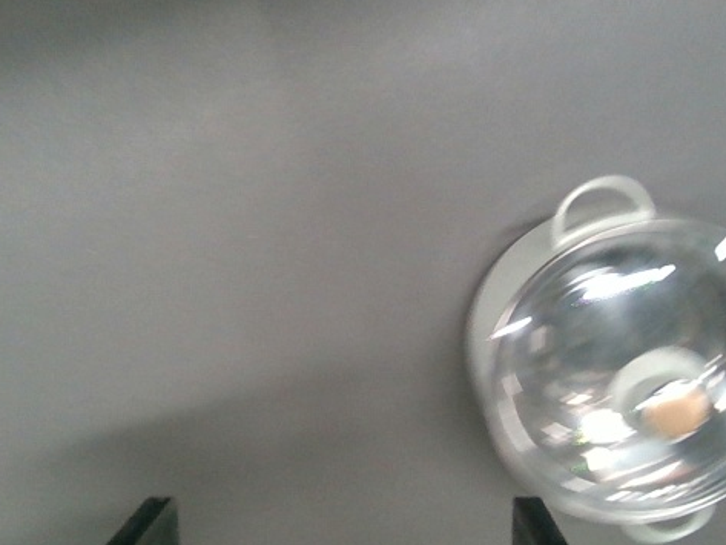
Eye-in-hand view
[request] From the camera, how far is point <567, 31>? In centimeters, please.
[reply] Somewhere near 52.5 cm.
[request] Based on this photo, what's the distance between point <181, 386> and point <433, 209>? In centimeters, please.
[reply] It comes to 31.6 cm.
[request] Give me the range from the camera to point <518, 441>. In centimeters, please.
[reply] Its depth is about 46.4 cm.
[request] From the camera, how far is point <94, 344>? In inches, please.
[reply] 24.2 in, roughly.
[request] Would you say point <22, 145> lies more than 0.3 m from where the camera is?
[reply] yep
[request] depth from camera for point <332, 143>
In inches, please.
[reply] Point <332, 143> sits about 22.0 in away.
